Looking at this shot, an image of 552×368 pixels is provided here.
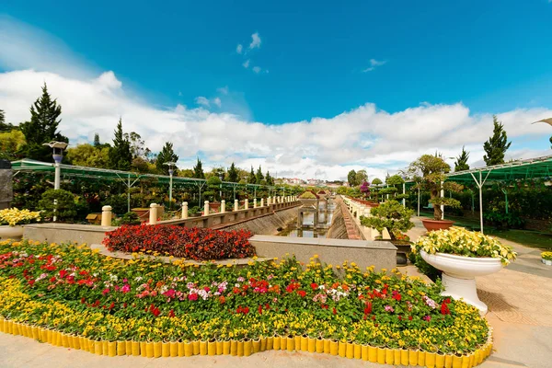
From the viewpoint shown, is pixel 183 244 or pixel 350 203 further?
pixel 350 203

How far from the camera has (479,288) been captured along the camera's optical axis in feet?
14.3

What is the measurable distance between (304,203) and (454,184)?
56.6 feet

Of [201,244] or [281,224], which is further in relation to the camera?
[281,224]

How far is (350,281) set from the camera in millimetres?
3387

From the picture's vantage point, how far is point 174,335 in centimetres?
254

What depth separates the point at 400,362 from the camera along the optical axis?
2.33m

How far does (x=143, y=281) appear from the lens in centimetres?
342

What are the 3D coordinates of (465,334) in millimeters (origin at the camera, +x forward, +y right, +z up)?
(2496, 2078, -1653)

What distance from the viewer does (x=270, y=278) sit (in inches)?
137

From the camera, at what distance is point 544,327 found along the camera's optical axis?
3.04 metres

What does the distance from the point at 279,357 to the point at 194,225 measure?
9.61 meters

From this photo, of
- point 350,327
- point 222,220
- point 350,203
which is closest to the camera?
point 350,327

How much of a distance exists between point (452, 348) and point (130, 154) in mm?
34336

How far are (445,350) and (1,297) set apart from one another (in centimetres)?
598

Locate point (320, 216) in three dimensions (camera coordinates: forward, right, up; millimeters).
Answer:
(36250, 7121, -5213)

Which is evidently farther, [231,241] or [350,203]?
[350,203]

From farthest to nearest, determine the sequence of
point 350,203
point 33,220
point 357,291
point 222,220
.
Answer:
point 350,203 → point 222,220 → point 33,220 → point 357,291

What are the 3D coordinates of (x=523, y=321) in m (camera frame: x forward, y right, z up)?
(3.21, 3.49, -1.95)

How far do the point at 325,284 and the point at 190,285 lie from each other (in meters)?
1.92

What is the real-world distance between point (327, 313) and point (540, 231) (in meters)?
15.4

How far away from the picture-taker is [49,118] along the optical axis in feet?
81.2

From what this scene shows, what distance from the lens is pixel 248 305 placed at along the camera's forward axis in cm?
299
